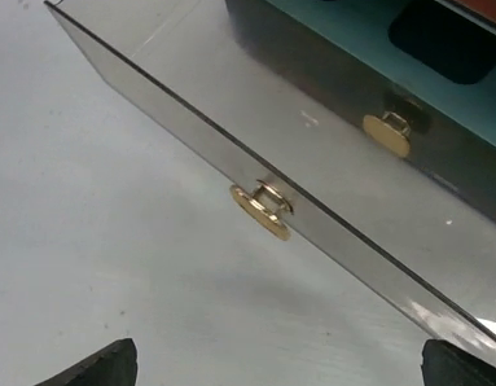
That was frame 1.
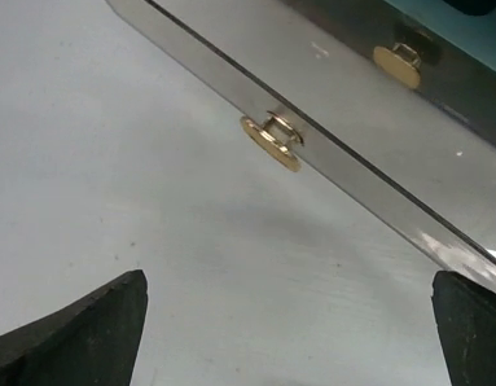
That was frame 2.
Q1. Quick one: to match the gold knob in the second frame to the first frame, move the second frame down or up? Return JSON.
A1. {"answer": "down"}

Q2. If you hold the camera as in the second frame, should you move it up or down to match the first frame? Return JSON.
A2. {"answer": "up"}

